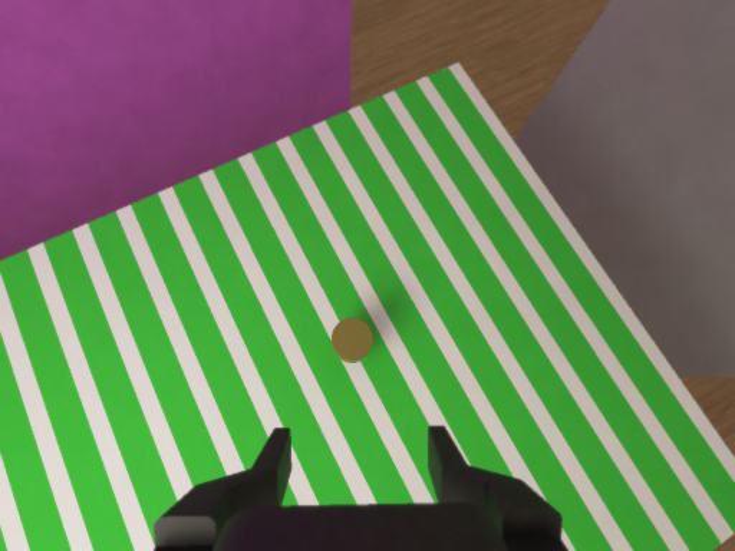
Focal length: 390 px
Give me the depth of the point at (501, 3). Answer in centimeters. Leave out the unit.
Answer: 165.7
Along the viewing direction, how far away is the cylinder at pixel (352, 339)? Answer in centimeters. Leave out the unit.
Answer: 29.8
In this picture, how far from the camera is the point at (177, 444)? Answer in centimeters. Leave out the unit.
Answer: 33.6
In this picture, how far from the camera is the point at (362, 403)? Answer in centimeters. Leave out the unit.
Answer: 35.1
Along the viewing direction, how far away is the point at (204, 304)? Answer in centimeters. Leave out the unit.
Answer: 36.7
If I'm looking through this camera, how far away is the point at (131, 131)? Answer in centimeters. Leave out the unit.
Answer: 66.6
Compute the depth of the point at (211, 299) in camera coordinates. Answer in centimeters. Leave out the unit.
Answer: 36.9
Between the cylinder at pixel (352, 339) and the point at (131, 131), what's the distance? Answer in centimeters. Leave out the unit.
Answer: 61.1
